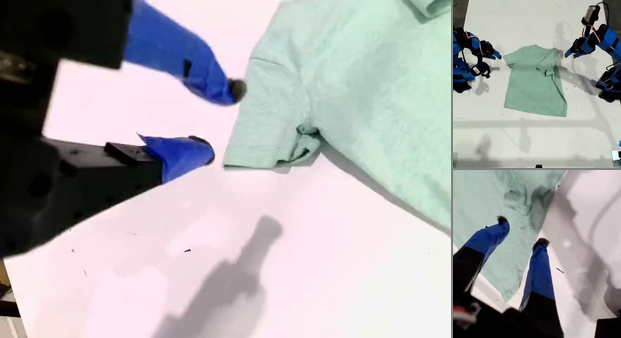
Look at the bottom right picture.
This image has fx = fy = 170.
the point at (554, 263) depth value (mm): 291
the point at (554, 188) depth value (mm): 244
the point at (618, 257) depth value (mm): 240
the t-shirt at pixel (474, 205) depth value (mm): 322
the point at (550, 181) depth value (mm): 241
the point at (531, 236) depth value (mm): 292
